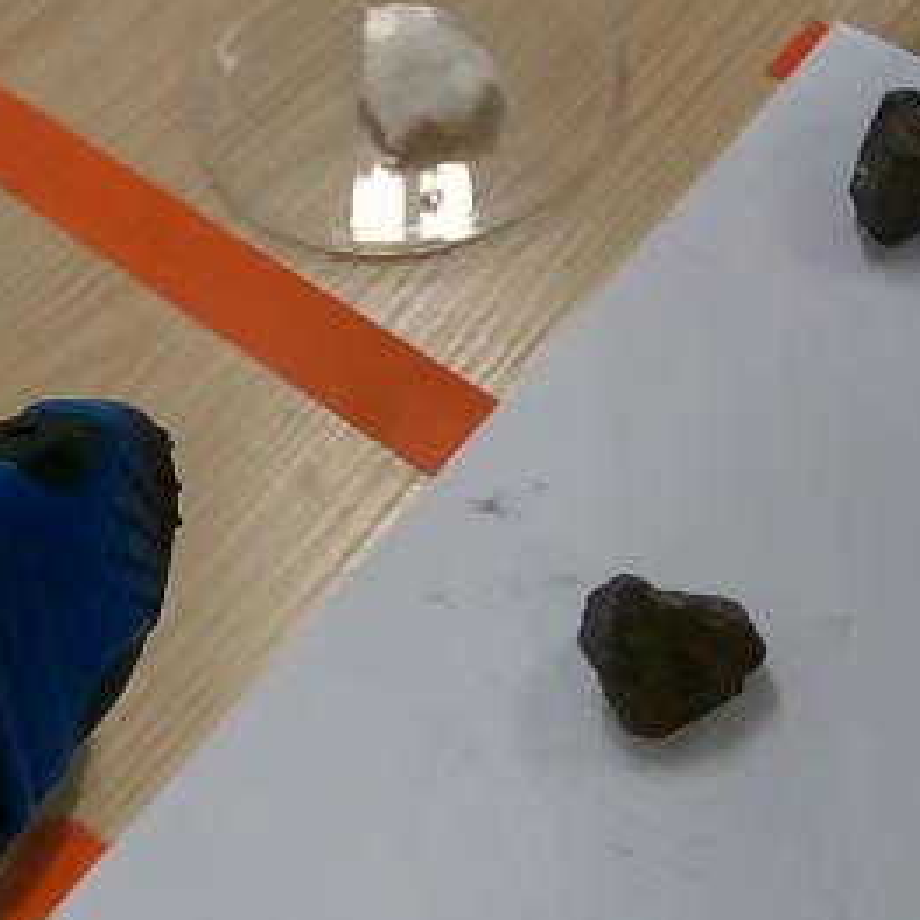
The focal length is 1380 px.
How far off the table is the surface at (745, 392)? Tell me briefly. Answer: The surface at (745, 392) is 0.0 cm above the table.
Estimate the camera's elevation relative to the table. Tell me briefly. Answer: The camera is 21.4 cm above the table.
